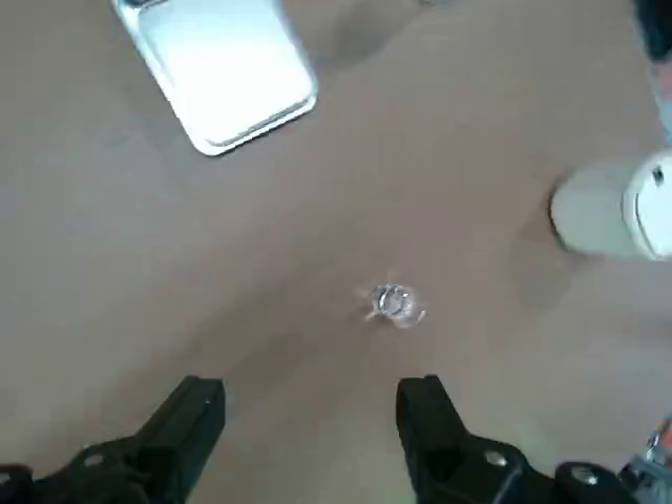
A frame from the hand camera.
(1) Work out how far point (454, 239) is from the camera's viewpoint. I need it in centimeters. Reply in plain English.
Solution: Somewhere near 58.2 centimeters.
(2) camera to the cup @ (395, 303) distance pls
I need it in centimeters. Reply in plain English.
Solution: Estimated at 55.2 centimeters.
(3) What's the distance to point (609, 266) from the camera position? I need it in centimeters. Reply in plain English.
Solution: Around 71.0 centimeters.
